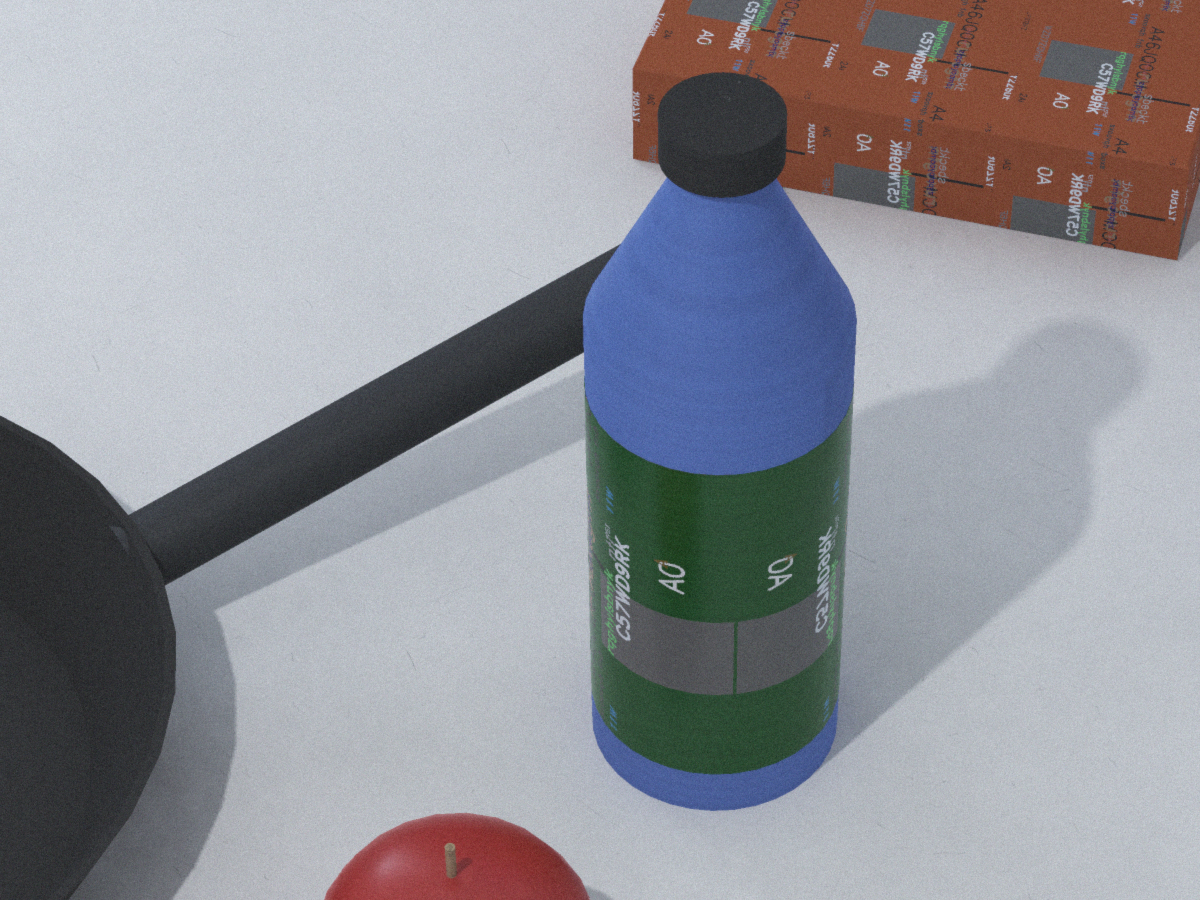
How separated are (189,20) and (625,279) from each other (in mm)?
386

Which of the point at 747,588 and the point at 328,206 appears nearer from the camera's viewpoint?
the point at 747,588

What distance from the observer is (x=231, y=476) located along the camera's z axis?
989 millimetres

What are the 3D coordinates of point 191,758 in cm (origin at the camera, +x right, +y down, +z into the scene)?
(-11.0, 8.3, 98.3)

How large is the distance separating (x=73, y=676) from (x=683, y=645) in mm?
181

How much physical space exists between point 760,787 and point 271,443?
6.43 inches

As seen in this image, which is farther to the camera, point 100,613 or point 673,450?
point 100,613

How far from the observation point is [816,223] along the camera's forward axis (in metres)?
1.136

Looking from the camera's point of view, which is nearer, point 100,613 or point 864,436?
point 100,613

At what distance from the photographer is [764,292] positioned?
85.7 centimetres

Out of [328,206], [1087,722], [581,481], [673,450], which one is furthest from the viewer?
[328,206]

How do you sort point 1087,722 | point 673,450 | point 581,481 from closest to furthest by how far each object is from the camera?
point 673,450, point 1087,722, point 581,481

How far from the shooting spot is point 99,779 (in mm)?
965

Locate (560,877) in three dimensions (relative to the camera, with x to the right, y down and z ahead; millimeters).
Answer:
(-10, 103, 881)

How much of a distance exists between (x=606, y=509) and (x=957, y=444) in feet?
0.615

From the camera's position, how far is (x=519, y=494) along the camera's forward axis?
1053mm

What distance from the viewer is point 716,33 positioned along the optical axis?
3.750 ft

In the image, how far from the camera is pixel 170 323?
1.107 metres

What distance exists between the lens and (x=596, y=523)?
92.0cm

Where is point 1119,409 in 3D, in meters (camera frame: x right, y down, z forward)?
(0.153, -0.012, 1.075)

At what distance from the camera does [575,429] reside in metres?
1.072

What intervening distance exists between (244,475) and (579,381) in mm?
136

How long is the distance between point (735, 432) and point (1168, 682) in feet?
0.627
